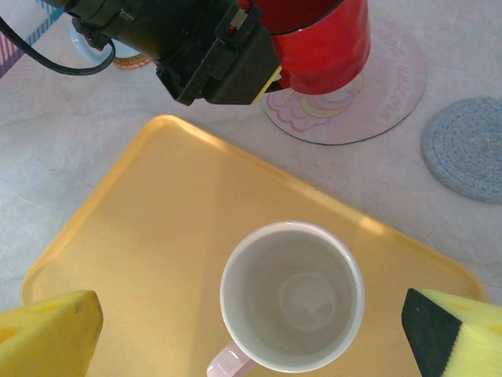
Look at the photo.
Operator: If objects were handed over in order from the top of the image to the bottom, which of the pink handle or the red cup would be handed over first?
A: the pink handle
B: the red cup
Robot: B
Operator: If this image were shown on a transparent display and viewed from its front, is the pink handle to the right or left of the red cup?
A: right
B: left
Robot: B
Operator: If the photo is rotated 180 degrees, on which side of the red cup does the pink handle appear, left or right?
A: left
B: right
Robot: B
